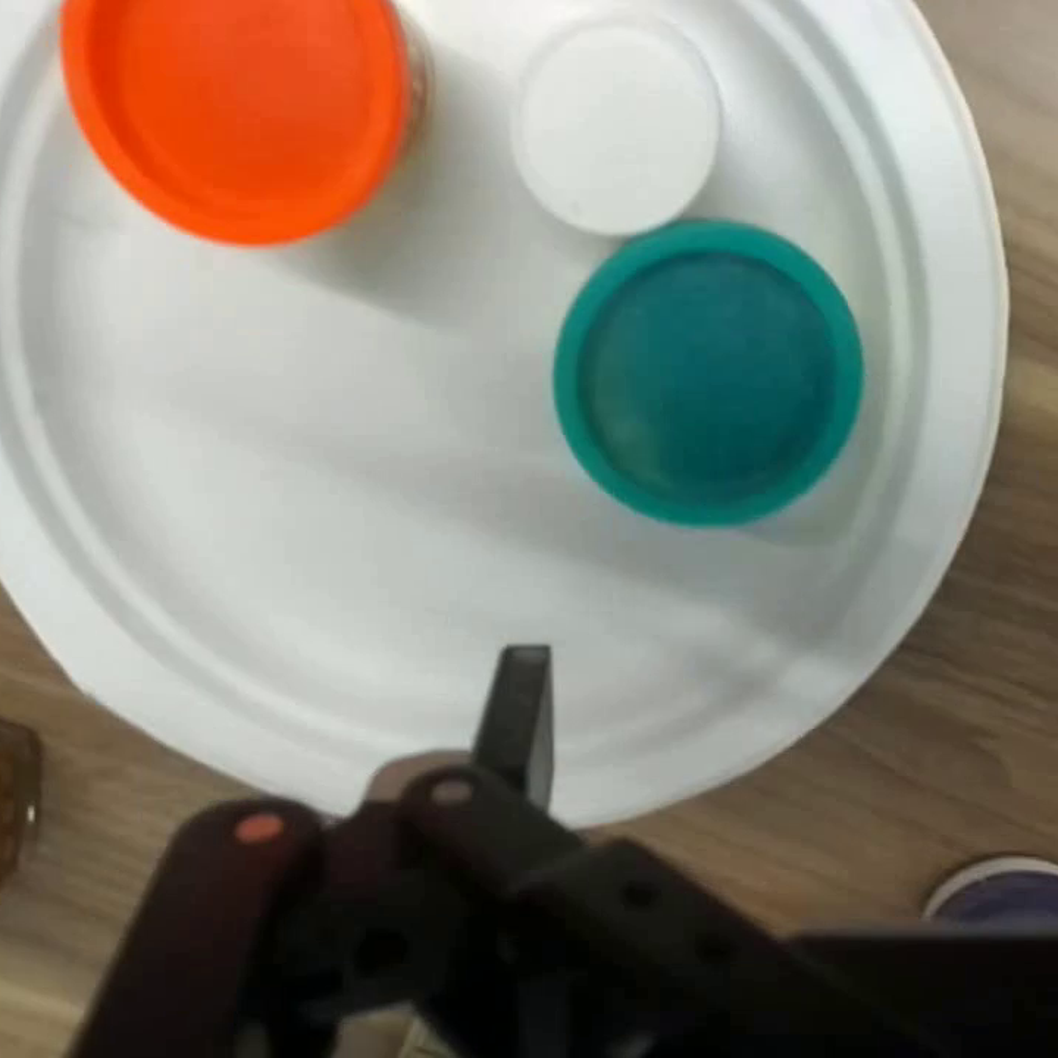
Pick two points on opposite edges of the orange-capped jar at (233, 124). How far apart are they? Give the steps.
Actual size ≈ 5.0 cm
Edges: (77, 124), (409, 124)
Apparent size = 409 − 77 = 332 px
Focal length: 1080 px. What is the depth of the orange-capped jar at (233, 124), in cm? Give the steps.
Depth = focal length × actual size / apparent size = 1080 × 5.0 / 332 = 16.3 cm
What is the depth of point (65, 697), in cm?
26.9
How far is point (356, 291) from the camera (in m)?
0.227
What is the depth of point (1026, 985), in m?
0.089
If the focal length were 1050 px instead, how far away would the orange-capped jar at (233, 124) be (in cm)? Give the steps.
Depth = focal length × actual size / apparent size = 1050 × 5.0 / 332 = 15.8 cm
